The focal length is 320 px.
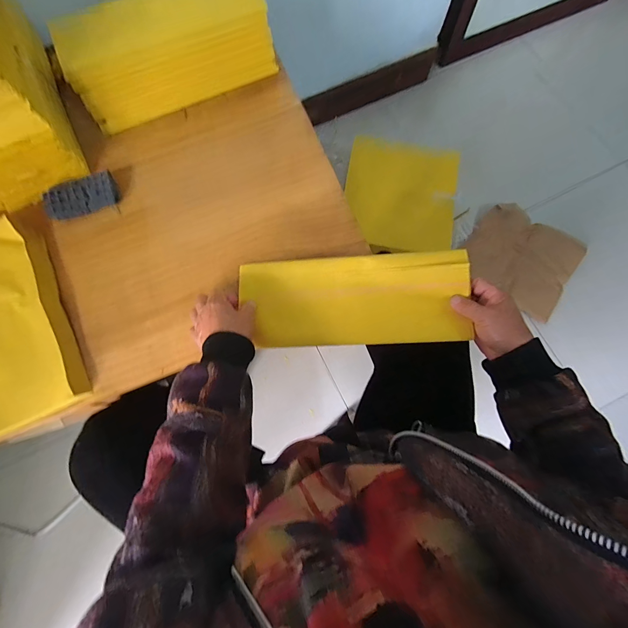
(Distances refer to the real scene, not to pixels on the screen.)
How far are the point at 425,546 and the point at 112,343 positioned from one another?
46.2 centimetres

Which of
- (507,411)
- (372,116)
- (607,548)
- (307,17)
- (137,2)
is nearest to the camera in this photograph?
(607,548)

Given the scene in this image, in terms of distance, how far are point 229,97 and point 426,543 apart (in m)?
0.671

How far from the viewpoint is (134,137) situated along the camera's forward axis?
543mm

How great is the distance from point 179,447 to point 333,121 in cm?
113.8

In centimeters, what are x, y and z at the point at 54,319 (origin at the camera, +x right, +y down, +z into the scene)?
(-37.0, 0.8, 45.1)

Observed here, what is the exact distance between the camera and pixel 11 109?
40.7 centimetres

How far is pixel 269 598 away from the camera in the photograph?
18.6 cm

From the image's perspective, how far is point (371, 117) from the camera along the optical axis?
1106 millimetres

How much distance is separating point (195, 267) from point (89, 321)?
0.566 ft

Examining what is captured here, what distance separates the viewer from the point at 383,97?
1067 mm

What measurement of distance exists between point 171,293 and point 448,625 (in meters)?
0.468

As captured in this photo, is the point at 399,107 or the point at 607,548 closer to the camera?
the point at 607,548

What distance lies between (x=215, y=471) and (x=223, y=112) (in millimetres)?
556

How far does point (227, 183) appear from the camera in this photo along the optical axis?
52.2 centimetres

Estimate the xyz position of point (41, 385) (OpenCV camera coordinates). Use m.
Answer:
(-0.385, 0.102, 0.447)

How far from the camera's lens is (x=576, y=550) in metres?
0.155

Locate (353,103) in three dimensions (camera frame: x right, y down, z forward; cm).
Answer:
(13.2, -70.5, 105.9)

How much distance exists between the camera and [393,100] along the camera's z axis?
3.648ft

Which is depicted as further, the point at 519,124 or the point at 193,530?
the point at 519,124

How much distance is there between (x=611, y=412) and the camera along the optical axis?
6.098 feet

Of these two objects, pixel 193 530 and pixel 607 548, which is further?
pixel 193 530

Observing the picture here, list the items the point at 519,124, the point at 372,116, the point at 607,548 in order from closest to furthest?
1. the point at 607,548
2. the point at 372,116
3. the point at 519,124
